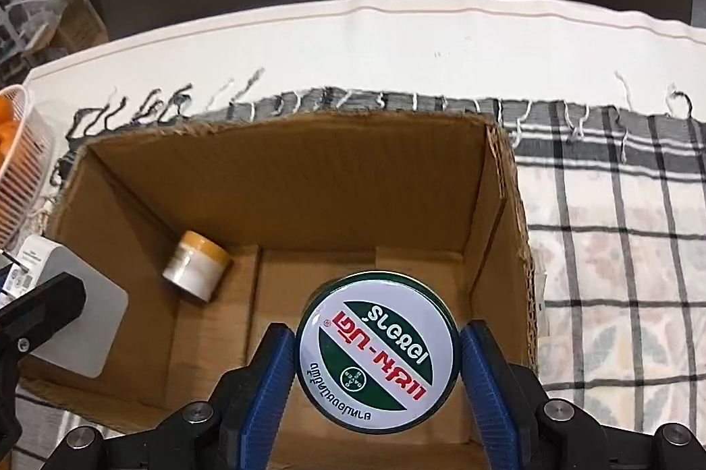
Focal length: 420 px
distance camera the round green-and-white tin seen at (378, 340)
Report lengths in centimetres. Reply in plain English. The range from the camera to the round green-and-white tin seen at (378, 340) is 11 centimetres.
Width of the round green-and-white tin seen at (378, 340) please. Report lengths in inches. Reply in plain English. For the round green-and-white tin seen at (378, 340), the width is 2 inches.
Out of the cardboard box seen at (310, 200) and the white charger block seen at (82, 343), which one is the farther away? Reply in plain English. Depth comparison of the cardboard box seen at (310, 200) and the white charger block seen at (82, 343): the farther is the cardboard box.
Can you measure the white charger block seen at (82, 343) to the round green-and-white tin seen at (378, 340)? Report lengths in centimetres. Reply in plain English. The real-world distance between the white charger block seen at (82, 343) and the round green-and-white tin seen at (378, 340) is approximately 14 centimetres.
